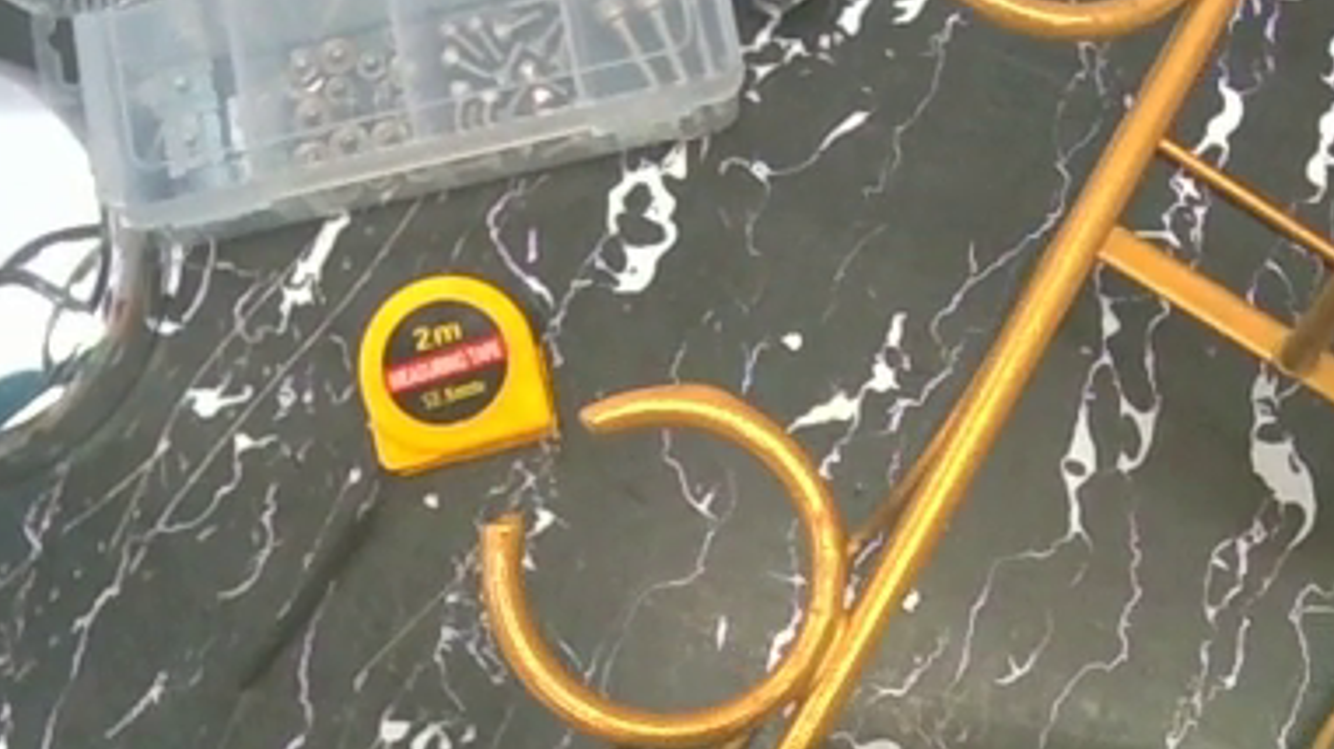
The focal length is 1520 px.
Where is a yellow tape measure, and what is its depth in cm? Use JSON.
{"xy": [456, 390], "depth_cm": 47.3}
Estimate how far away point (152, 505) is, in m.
0.49
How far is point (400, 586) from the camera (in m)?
0.49
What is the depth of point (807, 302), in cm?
48.8
